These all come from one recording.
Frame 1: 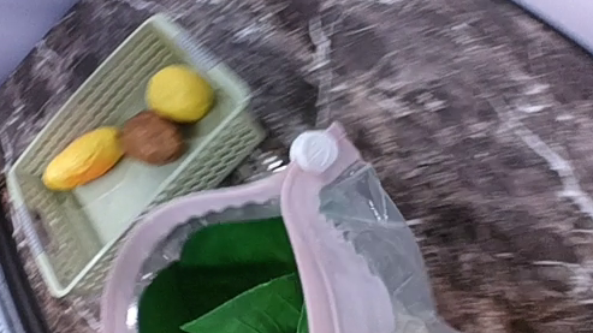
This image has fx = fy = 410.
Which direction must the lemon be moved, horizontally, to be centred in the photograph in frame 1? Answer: right
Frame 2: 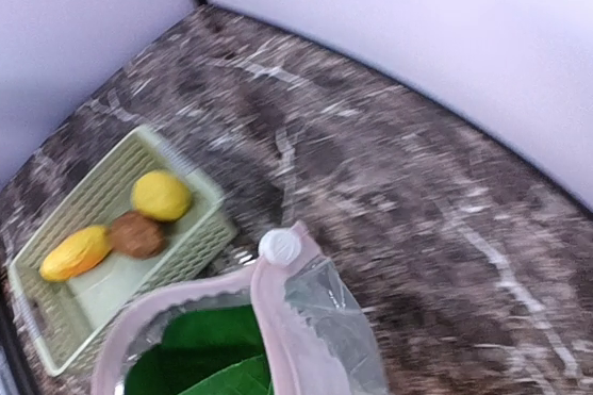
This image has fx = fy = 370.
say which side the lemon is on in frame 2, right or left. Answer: left
